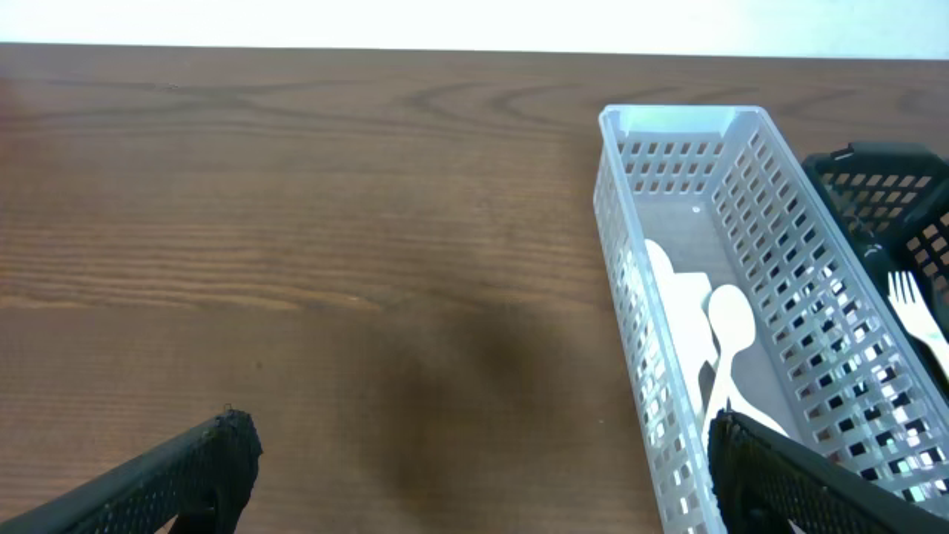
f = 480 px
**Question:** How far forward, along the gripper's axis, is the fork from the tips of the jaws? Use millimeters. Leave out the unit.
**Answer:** 232

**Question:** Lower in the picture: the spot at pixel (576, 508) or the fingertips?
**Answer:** the spot at pixel (576, 508)

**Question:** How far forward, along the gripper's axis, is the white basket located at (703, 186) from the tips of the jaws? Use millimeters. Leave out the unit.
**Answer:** 334

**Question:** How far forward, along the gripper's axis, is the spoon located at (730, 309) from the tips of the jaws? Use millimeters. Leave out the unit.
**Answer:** 237

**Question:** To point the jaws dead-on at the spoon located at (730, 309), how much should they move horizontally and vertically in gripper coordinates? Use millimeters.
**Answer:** 189 to the right / 112 down

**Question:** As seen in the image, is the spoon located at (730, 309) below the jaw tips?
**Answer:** no

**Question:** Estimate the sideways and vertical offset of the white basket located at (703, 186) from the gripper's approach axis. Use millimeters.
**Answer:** 196 to the right / 46 down

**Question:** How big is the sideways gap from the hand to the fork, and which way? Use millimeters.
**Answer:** 320 to the right

